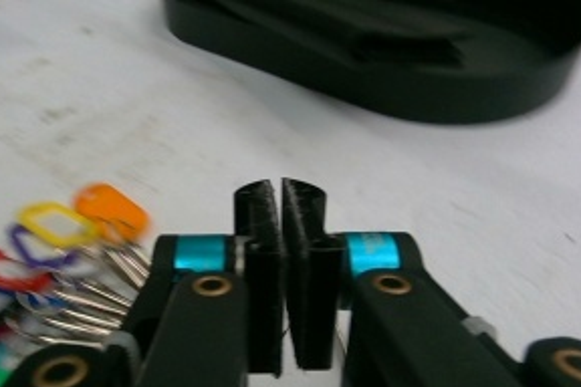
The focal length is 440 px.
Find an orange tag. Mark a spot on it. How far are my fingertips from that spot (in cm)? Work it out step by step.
Where the fingertips would meet: pixel (274, 266), depth ≈ 11.2 cm
Orange tag: pixel (101, 204), depth ≈ 20.9 cm
Ahead = object depth − fingertip depth = 20.9 − 11.2 = 9.7 cm
Right of the fingertips ≈ -7.5 cm
Down from the fingertips ≈ -2.4 cm
Total distance = √(ahead² + right² + down²) = √(9.7² + (-7.5)² + (-2.4)²) = 12.5 cm
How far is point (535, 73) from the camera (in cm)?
21.0
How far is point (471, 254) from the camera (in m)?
0.178
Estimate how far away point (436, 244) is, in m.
0.182
